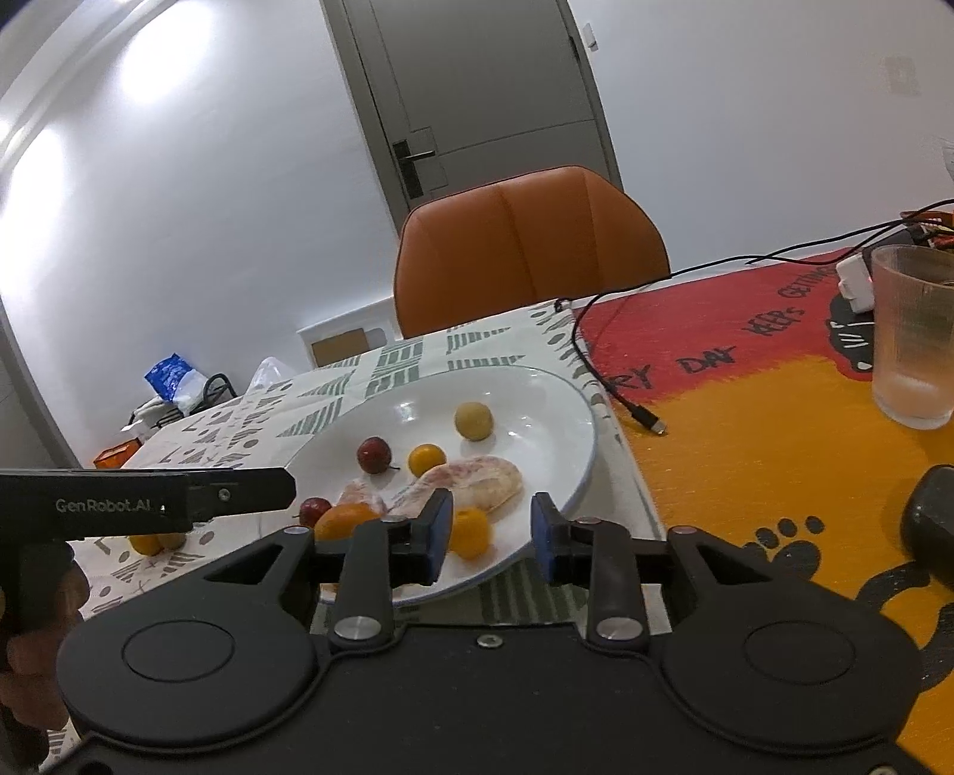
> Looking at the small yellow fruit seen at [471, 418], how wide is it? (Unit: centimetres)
2.7
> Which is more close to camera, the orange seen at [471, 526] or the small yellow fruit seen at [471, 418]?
orange
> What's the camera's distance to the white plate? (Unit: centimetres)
27.5
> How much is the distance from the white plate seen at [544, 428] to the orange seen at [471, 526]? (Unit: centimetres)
8.7
